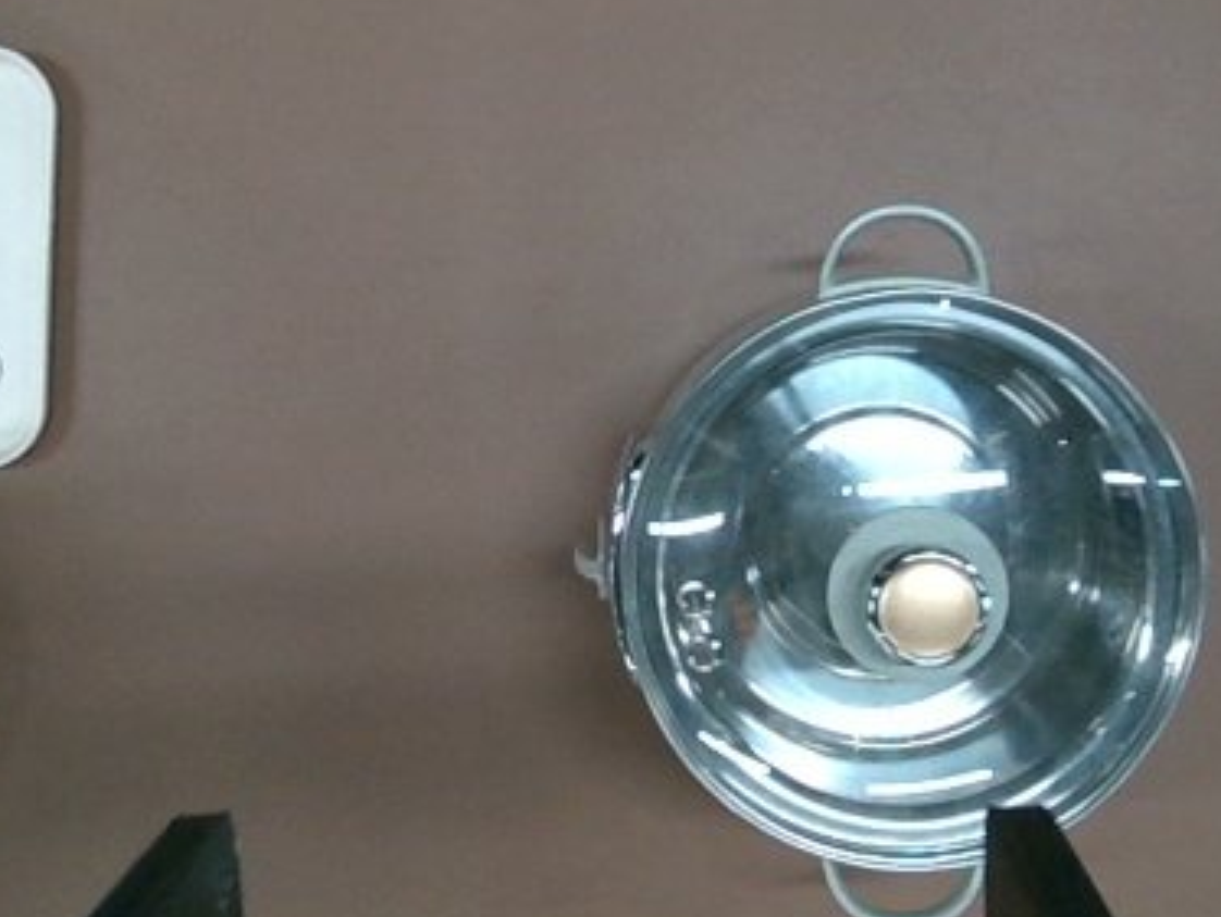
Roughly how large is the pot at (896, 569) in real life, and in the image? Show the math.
True size ≈ 24.8 cm
Edge pixels: (700, 367), (1118, 784)
Apparent size = √((1118 − 700)² + (784 − 367)²) = 590 px
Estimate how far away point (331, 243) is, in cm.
66.0
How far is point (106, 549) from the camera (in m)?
0.664
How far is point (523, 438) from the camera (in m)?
0.659
